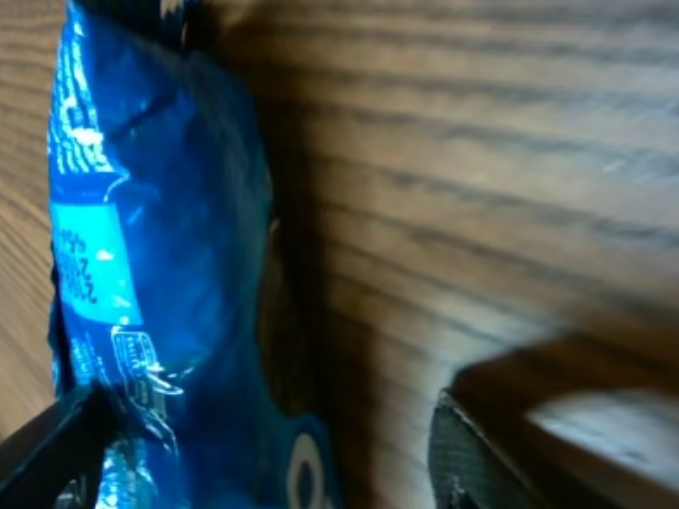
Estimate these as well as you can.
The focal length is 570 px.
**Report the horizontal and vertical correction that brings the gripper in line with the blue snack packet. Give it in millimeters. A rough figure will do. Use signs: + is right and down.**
(-13, -22)

